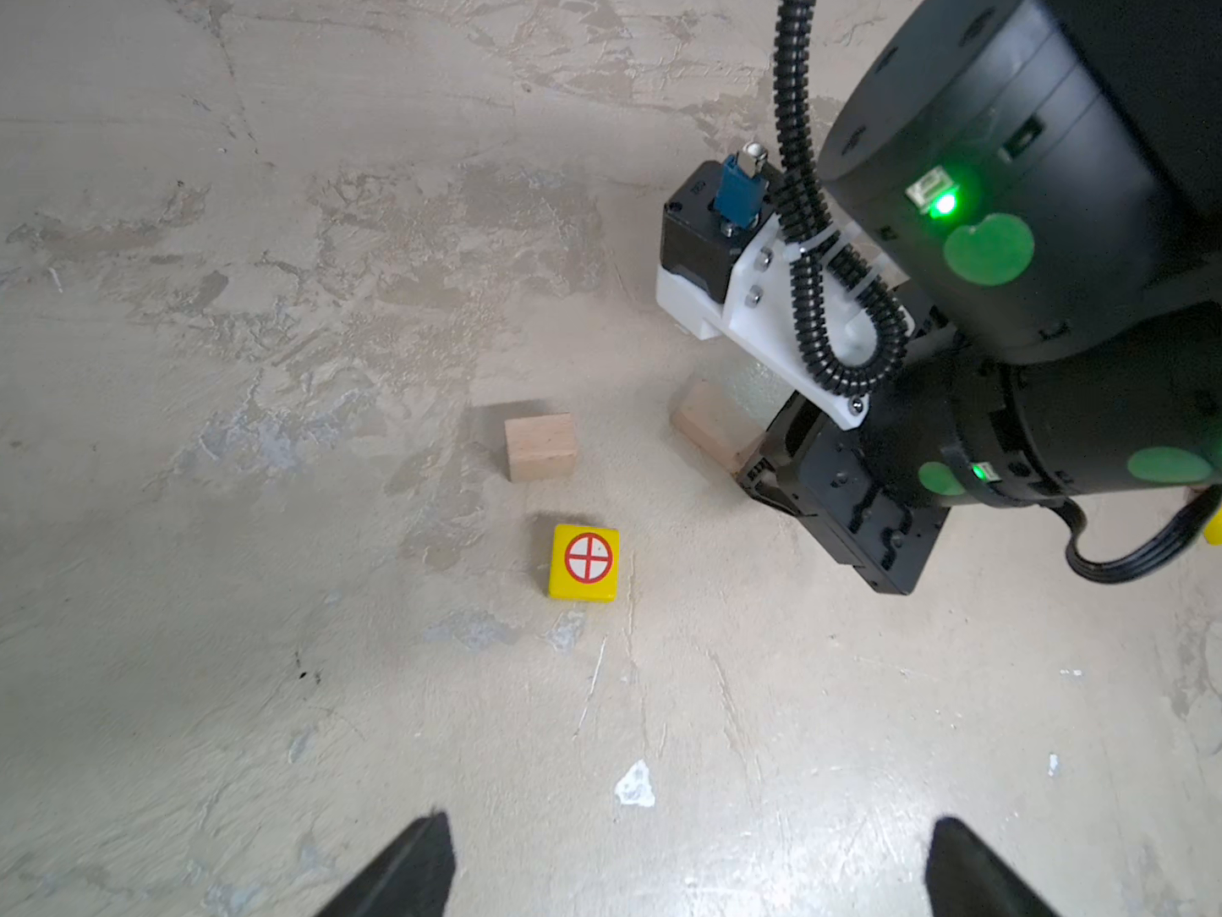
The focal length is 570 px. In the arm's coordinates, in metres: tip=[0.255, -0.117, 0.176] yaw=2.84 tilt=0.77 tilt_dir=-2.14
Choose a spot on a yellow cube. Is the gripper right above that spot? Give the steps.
Yellow cube: pixel (584, 560)
Going straight down, the gripper lands at: (589, 697)
Gap right in the image ~ -0.006 m
Gap up in the image ~ 0.055 m
Image right, in the arm's axes = (cos(yaw), sin(yaw)) = (cos(2.84), sin(2.84)) = (-0.955, 0.297)
Image up, in the arm's axes = (-sin(yaw), cos(yaw)) = (-0.297, -0.955)
Move = gap right * image right + gap up * image up = -0.006 * (-0.955, 0.297) + 0.055 * (-0.297, -0.955) = (-0.011, -0.054) m
New position = tip + move = (0.255, -0.117) + (-0.011, -0.054) = (0.244, -0.171) m
Length of the move = sqrt((-0.011)**2 + (-0.054)**2) = 0.055 m
Lined up (within 0.02 m)? 0.055 >= 0.02, so no
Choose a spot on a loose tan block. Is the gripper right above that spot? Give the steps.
Loose tan block: pixel (539, 445)
Going straight down, the gripper lands at: (589, 697)
Gap right in the image ~ -0.028 m
Gap up in the image ~ 0.099 m
Image right, in the arm's axes = (cos(yaw), sin(yaw)) = (cos(2.84), sin(2.84)) = (-0.955, 0.297)
Image up, in the arm's axes = (-sin(yaw), cos(yaw)) = (-0.297, -0.955)
Move = gap right * image right + gap up * image up = -0.028 * (-0.955, 0.297) + 0.099 * (-0.297, -0.955) = (-0.003, -0.103) m
New position = tip + move = (0.255, -0.117) + (-0.003, -0.103) = (0.252, -0.220) m
Length of the move = sqrt((-0.003)**2 + (-0.103)**2) = 0.103 m
Lined up (within 0.02 m)? 0.103 >= 0.02, so no
